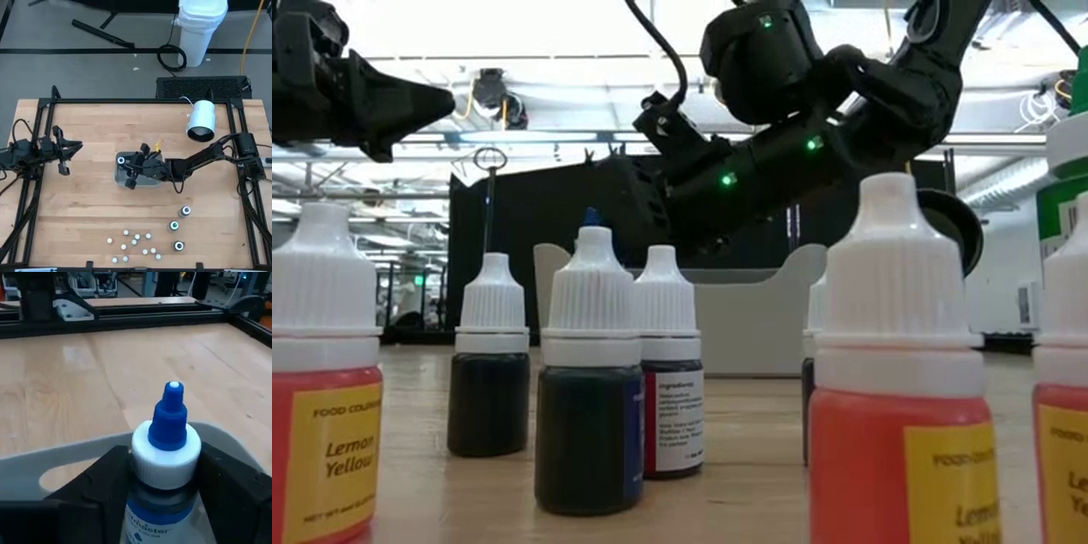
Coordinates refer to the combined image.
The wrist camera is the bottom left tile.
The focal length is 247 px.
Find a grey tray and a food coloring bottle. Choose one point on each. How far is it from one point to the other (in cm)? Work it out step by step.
Grey tray: pixel (9, 464), depth ≈ 10.9 cm
Food coloring bottle: pixel (165, 435), depth ≈ 9.0 cm
Offset in the image plane ≈ 6.9 cm
Depth offset = 10.9 - 9.0 = 1.9 cm
Total distance = √(offset in the image plane² + depth offset²) = √(6.9² + 1.9²) = 7.2 cm
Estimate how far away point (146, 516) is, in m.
0.102
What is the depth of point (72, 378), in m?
0.300
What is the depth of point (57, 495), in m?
0.062
